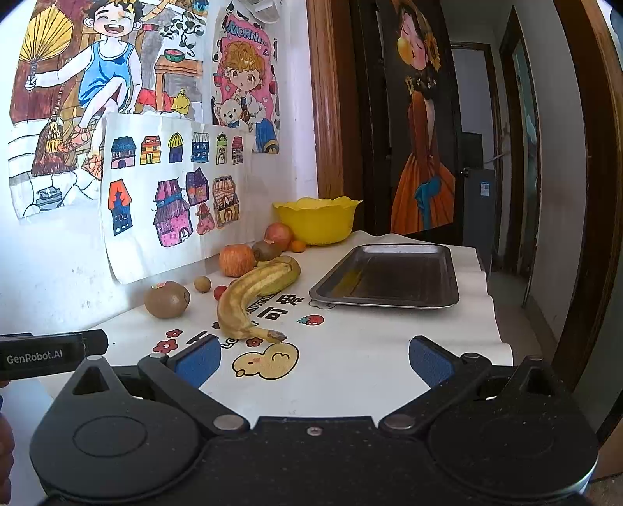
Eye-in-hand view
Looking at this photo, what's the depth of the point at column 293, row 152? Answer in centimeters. 79.7 centimeters
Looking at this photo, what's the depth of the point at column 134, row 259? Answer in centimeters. 38.0 centimeters
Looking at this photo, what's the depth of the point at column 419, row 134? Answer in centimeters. 110.6 centimeters
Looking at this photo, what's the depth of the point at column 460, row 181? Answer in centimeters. 142.2 centimeters
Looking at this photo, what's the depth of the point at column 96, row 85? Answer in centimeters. 26.7 centimeters
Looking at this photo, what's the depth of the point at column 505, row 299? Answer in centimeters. 169.8 centimeters
